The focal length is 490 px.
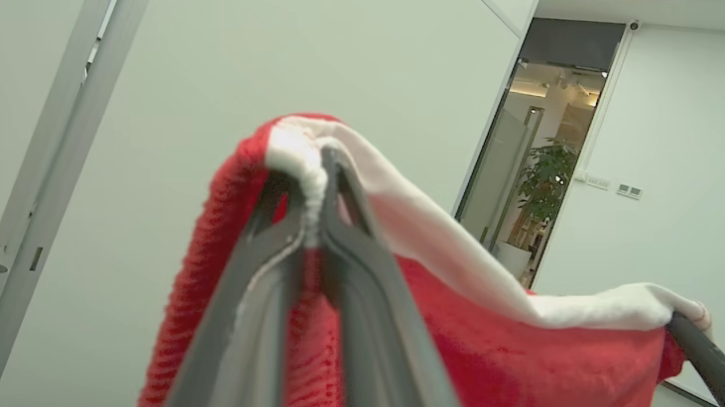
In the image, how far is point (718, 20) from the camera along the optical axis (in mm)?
3341

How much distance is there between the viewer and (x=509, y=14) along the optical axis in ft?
4.184

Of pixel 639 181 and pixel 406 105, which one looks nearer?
pixel 406 105

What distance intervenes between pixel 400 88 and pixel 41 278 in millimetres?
769

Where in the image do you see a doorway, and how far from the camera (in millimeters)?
(550, 94), 4227 millimeters

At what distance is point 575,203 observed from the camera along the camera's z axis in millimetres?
3744

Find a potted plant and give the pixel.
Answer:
(543, 179)

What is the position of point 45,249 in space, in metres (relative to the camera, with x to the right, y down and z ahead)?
(-0.435, 0.067, 0.622)

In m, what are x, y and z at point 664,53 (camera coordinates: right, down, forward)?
(2.092, -1.052, 3.562)

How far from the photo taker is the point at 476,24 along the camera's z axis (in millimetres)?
1189

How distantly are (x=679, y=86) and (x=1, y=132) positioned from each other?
399.6 centimetres

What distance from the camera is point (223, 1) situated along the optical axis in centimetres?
68.1

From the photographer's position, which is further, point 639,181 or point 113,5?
point 639,181

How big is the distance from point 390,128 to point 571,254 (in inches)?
121.13

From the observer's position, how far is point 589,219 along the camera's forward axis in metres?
3.713

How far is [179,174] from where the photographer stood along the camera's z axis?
73.5 centimetres

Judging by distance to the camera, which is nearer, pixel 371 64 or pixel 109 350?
pixel 109 350

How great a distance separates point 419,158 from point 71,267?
2.620ft

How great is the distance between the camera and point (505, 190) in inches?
175.11
